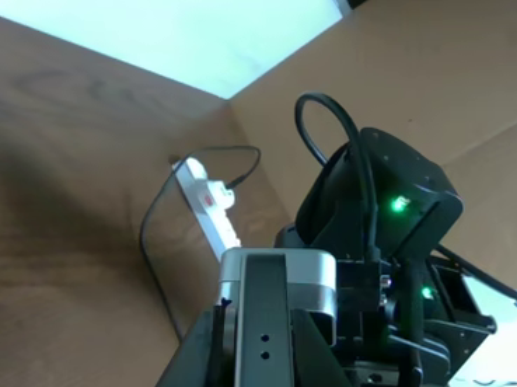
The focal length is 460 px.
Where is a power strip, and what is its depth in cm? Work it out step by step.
Position in the image: (209, 197)
Edges: (193, 214), (233, 193)
Apparent span = sqrt((233 - 193)**2 + (214 - 193)**2) = 45 px
Physical span ~ 7.2 cm
Distance from the camera = focal length * physical span / apparent span = 460 * 7.2 / 45 = 73.6 cm
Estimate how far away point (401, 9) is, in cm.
103.8
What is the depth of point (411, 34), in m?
1.03
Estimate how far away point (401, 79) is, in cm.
103.5
